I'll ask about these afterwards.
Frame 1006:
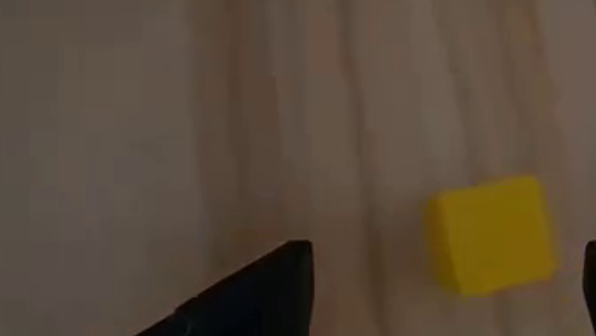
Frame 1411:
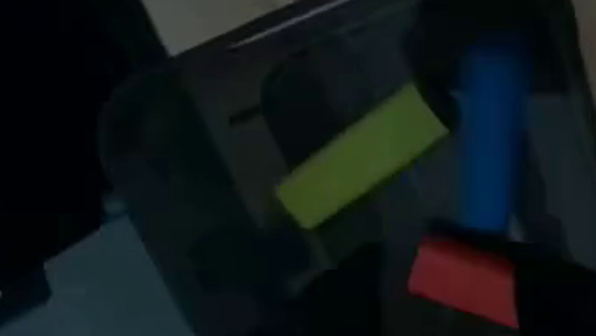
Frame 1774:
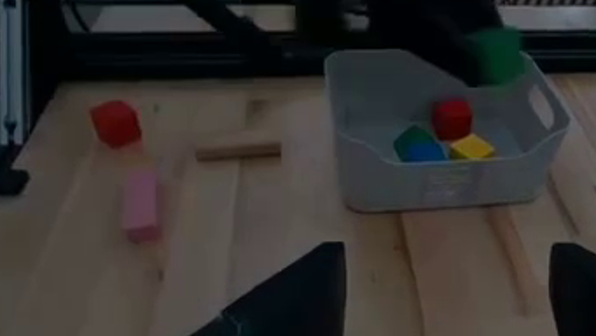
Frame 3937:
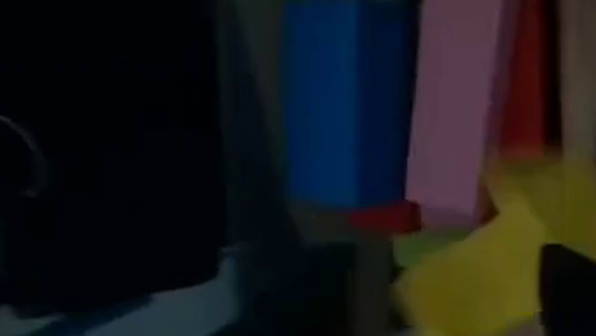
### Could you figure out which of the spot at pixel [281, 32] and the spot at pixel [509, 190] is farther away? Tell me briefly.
Farther: the spot at pixel [281, 32]

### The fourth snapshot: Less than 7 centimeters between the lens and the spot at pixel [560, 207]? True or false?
False.

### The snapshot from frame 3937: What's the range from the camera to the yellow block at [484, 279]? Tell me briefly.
Looks like 15 centimeters.

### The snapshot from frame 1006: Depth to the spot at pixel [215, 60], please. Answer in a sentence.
The camera is 18 centimeters from the spot at pixel [215, 60].

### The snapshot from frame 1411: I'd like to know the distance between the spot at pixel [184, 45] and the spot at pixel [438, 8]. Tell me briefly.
approx 11 centimeters

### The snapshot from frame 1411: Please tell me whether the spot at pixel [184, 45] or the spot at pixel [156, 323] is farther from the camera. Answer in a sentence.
The spot at pixel [156, 323] is the farther one.

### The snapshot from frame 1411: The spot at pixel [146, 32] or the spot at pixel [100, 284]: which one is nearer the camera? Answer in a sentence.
The spot at pixel [146, 32] is the nearer one.

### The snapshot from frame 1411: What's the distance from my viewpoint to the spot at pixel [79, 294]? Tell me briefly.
About 153 centimeters.

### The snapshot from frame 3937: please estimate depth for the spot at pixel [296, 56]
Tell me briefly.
Approximately 18 centimeters.

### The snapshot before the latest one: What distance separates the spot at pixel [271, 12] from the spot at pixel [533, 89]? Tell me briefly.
Straight line: 39 centimeters.

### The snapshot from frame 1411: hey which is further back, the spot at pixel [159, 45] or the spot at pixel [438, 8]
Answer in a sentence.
I'd go with the spot at pixel [159, 45].

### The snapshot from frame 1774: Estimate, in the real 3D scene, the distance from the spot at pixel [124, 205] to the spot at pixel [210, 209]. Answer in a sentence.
That's roughly 7 centimeters.

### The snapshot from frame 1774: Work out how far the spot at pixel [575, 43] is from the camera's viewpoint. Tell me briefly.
Depth: 66 centimeters.

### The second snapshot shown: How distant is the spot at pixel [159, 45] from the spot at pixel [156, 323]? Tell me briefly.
About 133 centimeters, straight-line.

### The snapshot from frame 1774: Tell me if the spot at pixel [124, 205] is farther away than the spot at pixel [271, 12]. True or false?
False.

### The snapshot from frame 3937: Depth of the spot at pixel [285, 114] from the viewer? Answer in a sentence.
The depth is 18 centimeters.

